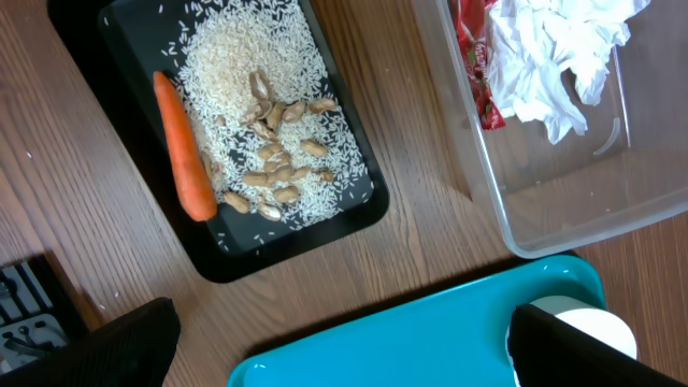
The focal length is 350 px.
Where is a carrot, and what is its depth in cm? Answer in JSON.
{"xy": [191, 181], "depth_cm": 30.7}
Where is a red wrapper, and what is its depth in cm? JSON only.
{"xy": [474, 55], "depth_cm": 27.1}
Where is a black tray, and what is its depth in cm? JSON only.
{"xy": [118, 75], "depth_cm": 30.0}
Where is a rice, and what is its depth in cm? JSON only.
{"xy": [252, 37], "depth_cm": 29.7}
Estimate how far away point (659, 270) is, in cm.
37.5
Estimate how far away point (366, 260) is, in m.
0.36
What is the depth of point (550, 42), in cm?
28.3
